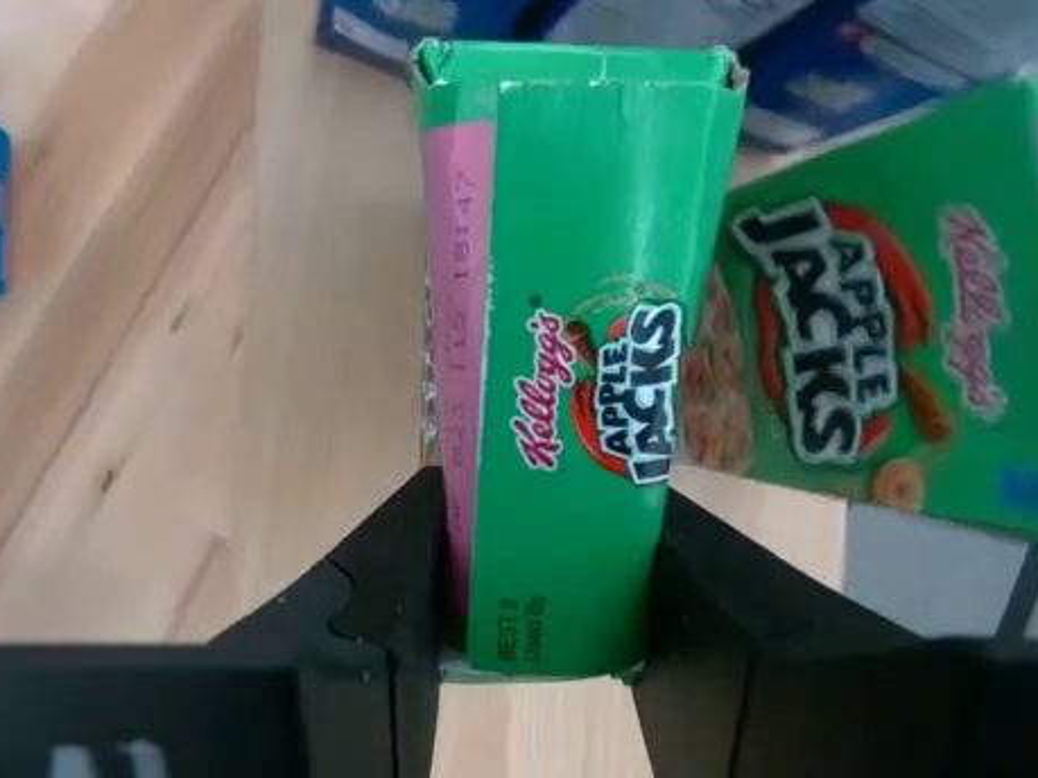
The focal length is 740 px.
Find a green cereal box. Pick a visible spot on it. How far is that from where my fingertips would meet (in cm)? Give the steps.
Where the fingertips would meet: pixel (519, 498), depth ≈ 10.9 cm
Green cereal box: pixel (923, 367), depth ≈ 12.6 cm
Ahead = object depth - fingertip depth = 12.6 - 10.9 = 1.7 cm
Right of the fingertips ≈ 7.2 cm
Down from the fingertips ≈ -2.0 cm
Straight-line distance = √(ahead² + right² + down²) = √(1.7² + 7.2² + (-2.0)²) = 7.7 cm
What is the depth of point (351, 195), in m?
0.200
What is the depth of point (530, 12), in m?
0.158
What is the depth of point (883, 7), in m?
0.146
